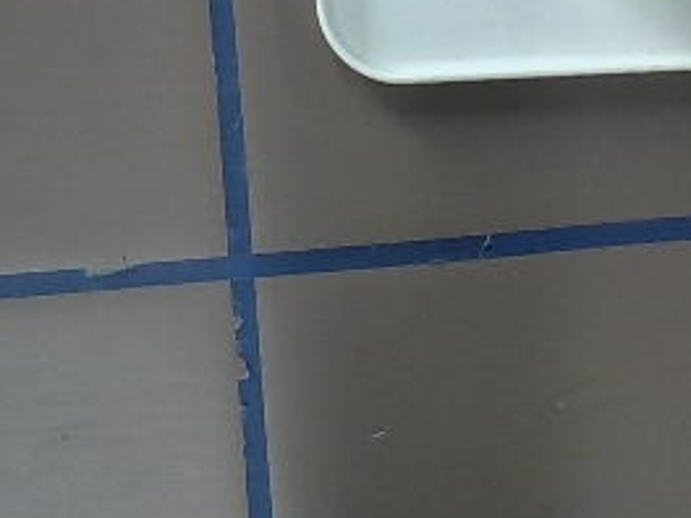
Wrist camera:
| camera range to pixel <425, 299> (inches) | 20 |
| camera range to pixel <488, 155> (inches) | 20 |
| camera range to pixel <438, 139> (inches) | 20 |
